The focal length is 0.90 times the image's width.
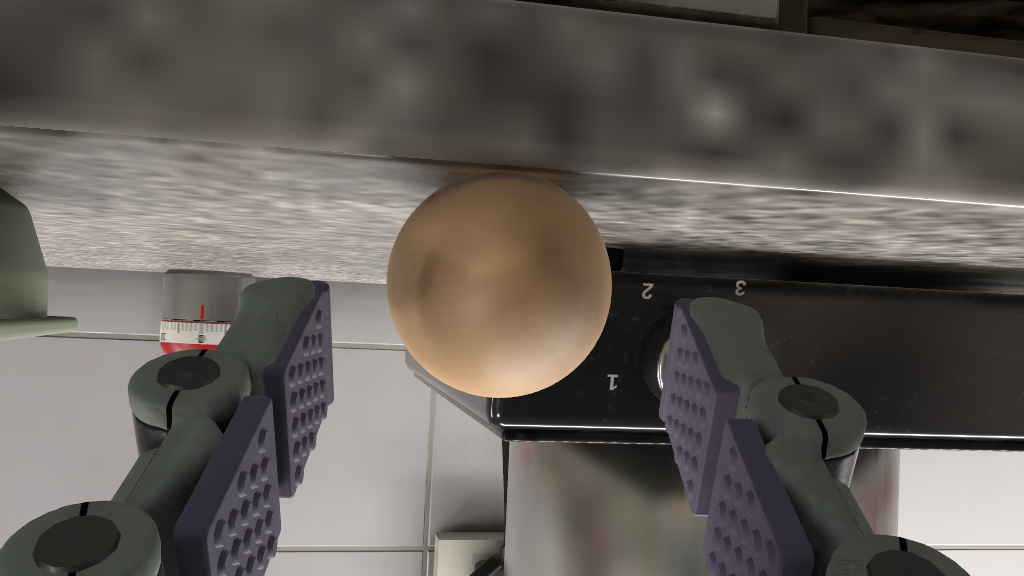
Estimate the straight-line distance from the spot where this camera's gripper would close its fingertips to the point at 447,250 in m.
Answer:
0.026

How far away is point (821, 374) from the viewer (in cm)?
31.4

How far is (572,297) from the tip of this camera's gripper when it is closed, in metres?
0.023

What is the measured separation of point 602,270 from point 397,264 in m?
0.035

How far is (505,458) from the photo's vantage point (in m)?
0.721

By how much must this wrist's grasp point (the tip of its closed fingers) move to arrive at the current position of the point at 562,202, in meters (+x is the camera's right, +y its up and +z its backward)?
(0.010, 0.032, -0.017)

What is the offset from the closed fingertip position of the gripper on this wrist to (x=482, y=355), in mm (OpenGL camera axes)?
(-3, 6, -14)

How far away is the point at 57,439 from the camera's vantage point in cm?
69.3

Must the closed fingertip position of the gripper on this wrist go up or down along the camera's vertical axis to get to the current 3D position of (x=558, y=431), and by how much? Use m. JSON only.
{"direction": "down", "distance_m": 0.030}

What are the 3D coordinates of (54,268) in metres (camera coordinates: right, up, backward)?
(-0.343, 0.015, -0.696)

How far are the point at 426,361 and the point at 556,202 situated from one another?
0.037 meters

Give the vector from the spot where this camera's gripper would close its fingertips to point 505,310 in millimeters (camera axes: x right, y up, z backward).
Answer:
(1, 14, -7)

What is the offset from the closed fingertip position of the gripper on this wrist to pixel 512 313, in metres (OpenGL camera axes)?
(0.002, 0.013, -0.007)

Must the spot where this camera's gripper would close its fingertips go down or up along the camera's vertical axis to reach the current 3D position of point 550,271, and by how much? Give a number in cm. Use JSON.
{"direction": "up", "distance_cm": 2.0}

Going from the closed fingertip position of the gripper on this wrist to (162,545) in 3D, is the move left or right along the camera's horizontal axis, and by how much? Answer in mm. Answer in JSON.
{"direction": "left", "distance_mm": 37}

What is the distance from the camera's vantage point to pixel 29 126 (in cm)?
14.4

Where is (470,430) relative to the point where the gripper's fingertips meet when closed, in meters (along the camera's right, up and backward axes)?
(-0.032, -0.099, -0.614)

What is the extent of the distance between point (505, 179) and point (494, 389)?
3.7 centimetres

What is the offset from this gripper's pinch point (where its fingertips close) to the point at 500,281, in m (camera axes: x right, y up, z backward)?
(0.000, 0.018, -0.005)

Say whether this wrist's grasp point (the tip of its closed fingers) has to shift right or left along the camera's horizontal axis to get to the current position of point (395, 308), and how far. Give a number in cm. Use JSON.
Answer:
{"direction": "left", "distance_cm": 1.8}
